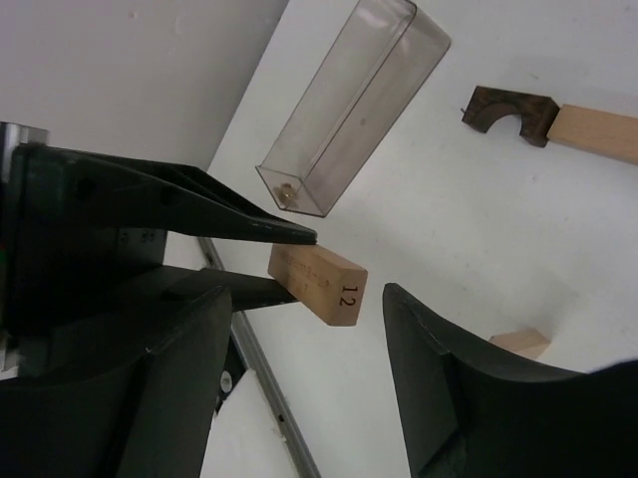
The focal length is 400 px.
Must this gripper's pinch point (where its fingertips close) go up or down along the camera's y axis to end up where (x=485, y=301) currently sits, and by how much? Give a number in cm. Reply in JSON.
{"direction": "down", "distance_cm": 2.8}

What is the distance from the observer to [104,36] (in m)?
0.558

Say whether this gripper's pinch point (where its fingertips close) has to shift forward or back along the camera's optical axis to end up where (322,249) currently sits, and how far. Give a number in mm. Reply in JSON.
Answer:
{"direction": "forward", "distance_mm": 42}

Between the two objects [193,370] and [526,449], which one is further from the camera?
[193,370]

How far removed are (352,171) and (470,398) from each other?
0.385 m

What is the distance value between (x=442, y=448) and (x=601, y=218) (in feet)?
0.832

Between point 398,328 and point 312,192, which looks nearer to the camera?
point 398,328

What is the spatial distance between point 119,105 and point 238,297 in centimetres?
58.2

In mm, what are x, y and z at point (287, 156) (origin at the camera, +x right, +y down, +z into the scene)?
(-41, -105, 486)

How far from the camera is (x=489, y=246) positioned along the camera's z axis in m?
0.316

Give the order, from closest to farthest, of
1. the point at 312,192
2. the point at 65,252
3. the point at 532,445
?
the point at 532,445 → the point at 65,252 → the point at 312,192

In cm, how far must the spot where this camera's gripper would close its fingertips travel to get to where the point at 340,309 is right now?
2.0

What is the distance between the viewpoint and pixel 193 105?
689 mm

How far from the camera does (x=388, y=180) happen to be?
39.9 cm

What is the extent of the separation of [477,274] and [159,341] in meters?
0.284

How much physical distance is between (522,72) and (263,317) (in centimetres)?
40.1

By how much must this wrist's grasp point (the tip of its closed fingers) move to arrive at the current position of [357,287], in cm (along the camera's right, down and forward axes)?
(2.0, 0.0, 1.4)

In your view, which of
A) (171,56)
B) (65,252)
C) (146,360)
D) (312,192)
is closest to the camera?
(146,360)

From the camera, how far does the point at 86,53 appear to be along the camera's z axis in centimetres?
56.0

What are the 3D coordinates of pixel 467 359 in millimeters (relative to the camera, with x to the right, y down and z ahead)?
(28, 23, 76)

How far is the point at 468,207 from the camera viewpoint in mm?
333

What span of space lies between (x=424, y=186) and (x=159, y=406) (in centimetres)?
32.5

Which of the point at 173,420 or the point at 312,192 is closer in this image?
the point at 173,420

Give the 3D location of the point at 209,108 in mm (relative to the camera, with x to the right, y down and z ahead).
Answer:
(-200, -241, 707)

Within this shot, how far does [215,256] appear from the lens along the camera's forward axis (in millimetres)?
651

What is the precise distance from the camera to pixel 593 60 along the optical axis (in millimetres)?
275

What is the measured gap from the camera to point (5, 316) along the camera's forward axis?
121 millimetres
